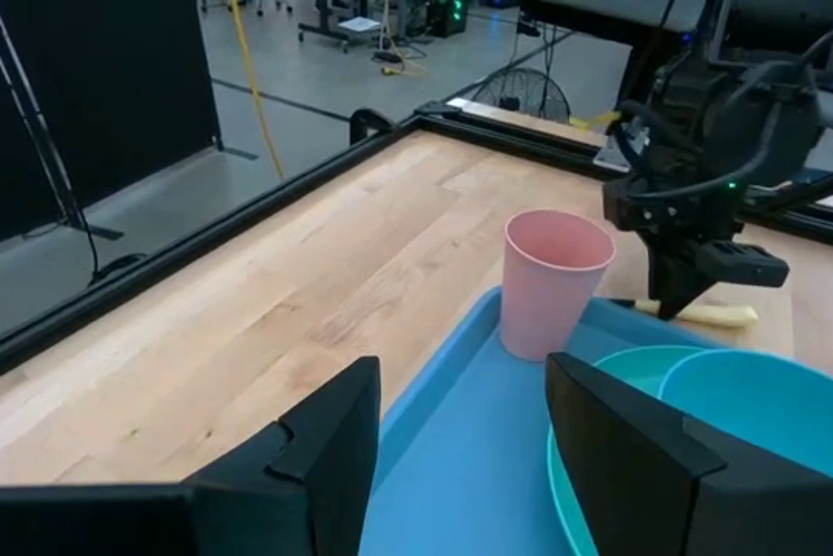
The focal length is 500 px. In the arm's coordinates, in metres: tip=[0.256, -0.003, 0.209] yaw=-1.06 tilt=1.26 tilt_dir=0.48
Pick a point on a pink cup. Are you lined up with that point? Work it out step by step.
Pink cup: at (556, 281)
Going straight down, the gripper lands: below the image
Offset right in the image ≈ 0.108 m
Offset up in the image ≈ 0.213 m
Image right, in the arm's axes = (cos(yaw), sin(yaw)) = (cos(-1.06), sin(-1.06)) = (0.489, -0.872)
Image up, in the arm's axes = (-sin(yaw), cos(yaw)) = (0.872, 0.489)
Move = offset right · image right + offset up · image up = 0.108 · (0.489, -0.872) + 0.213 · (0.872, 0.489) = (0.239, 0.010) m
Goal = tip + move = (0.256, -0.003) + (0.239, 0.010) = (0.495, 0.007) m
Distance to move = √(0.239² + 0.010²) = 0.239 m
Lined up (within 0.02 m)? 0.239 ≥ 0.02, so no
